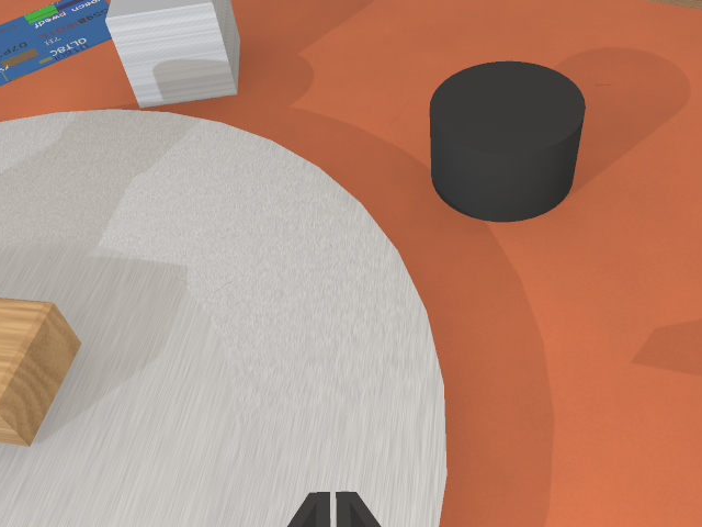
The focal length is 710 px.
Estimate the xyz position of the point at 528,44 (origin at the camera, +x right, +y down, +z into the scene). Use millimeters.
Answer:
(71, -88, 286)

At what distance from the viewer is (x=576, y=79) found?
0.268 metres

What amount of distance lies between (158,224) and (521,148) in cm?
11.6

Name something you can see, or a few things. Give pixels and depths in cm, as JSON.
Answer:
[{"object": "plate", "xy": [174, 320], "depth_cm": 20.7}, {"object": "card", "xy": [19, 47], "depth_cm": 32.8}, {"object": "cube", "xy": [177, 48], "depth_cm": 26.7}, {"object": "cap", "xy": [505, 139], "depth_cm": 20.7}]

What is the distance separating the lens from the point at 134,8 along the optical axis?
259 mm

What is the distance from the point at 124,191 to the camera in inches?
9.35

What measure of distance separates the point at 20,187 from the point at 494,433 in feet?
0.586

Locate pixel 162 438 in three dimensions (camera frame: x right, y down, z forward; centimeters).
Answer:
(-4.8, 4.5, 18.1)

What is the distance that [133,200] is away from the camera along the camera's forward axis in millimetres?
235

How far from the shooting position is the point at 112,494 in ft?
0.566

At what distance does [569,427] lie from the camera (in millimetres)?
177

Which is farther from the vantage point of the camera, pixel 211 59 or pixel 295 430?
pixel 211 59

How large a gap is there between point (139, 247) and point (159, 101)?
84mm

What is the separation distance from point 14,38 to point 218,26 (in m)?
0.134

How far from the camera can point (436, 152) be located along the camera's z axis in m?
0.222

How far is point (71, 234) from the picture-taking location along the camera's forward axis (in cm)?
23.4
